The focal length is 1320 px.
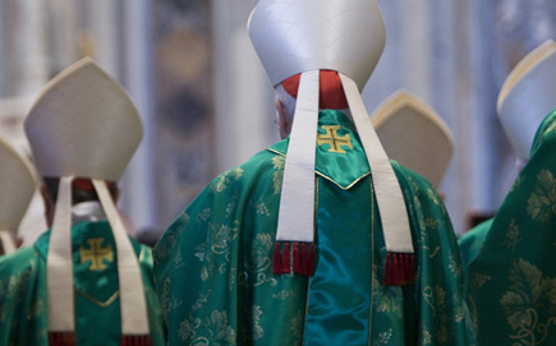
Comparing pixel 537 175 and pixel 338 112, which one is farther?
pixel 338 112

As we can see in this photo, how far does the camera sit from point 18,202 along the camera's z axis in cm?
498

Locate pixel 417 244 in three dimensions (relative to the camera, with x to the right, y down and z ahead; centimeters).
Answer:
(33, 17, 310)

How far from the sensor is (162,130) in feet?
44.8

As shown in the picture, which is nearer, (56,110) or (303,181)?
(303,181)

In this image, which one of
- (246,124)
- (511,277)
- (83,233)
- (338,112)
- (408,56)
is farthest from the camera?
(246,124)

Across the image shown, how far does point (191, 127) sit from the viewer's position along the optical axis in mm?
13799

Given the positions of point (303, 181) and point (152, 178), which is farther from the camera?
point (152, 178)

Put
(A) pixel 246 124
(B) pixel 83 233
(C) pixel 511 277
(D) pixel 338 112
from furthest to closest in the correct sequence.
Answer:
(A) pixel 246 124, (B) pixel 83 233, (D) pixel 338 112, (C) pixel 511 277

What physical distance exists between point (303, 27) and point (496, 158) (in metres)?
5.41

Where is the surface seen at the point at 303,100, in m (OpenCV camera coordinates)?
(0.06, -0.18, 3.19)

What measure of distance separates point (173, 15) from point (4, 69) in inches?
101

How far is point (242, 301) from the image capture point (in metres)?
3.05

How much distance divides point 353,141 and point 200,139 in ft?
34.8

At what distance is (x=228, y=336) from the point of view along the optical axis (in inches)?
117

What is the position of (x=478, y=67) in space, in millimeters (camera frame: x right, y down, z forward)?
(1322, -699, 8644)

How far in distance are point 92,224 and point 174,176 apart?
944 centimetres

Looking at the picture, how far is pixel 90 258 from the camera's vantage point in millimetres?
4171

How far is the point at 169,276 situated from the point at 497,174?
568 cm

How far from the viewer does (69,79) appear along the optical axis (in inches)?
172

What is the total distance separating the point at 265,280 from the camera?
9.95ft

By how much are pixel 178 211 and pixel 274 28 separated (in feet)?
33.1

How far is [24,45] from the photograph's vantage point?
1561cm
